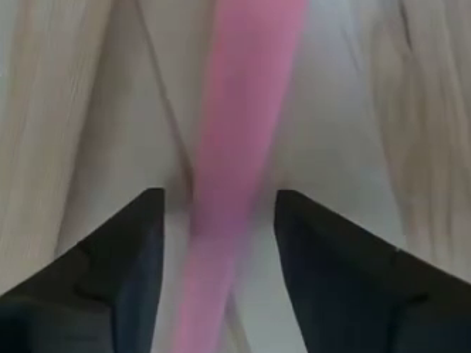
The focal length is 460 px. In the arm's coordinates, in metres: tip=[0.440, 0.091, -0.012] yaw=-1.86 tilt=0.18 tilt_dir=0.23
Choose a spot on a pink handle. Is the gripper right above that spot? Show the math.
Pink handle: pixel (214, 255)
Where the gripper would land: (223, 208)
Offset right in the image: about -0.002 m
Offset up in the image: about -0.012 m
Image right, in the arm's axes = (cos(yaw), sin(yaw)) = (cos(-1.86), sin(-1.86)) = (-0.285, -0.958)
Image up, in the arm's axes = (-sin(yaw), cos(yaw)) = (0.958, -0.285)
Move = offset right * image right + offset up * image up = -0.002 * (-0.285, -0.958) + (-0.012) * (0.958, -0.285) = (-0.011, 0.005) m
New position = tip + move = (0.440, 0.091) + (-0.011, 0.005) = (0.429, 0.096) m
Length of the move = sqrt((-0.011)^2 + 0.005^2) = 0.012 m
Lined up (within 0.02 m)? 0.012 < 0.02, so yes
